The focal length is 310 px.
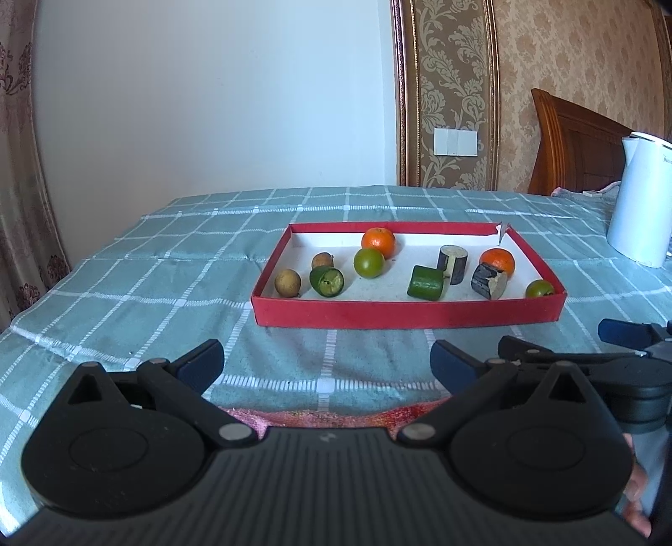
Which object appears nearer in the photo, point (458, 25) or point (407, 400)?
point (407, 400)

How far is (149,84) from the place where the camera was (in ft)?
2.38

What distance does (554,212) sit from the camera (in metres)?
0.57

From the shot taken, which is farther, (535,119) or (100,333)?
(535,119)

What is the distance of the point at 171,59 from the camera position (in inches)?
27.81

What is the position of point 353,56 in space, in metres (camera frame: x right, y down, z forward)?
(0.080, -0.645, 0.806)

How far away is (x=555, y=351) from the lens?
224 millimetres

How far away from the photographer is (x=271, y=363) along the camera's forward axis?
0.24m

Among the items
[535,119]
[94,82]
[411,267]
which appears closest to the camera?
[411,267]

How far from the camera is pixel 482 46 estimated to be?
0.77m

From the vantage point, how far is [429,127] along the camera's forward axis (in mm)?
865

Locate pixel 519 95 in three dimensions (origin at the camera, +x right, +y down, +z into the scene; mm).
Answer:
(740, -656, 905)

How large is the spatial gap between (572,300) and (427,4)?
3.068 ft

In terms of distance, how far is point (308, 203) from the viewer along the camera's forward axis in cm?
62.6

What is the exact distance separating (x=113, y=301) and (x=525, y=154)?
1361 mm

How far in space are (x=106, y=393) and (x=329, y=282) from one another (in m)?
0.26

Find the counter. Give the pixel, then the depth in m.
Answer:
[126,303], 0.328 m

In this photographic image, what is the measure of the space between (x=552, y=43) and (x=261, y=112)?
1.26 m
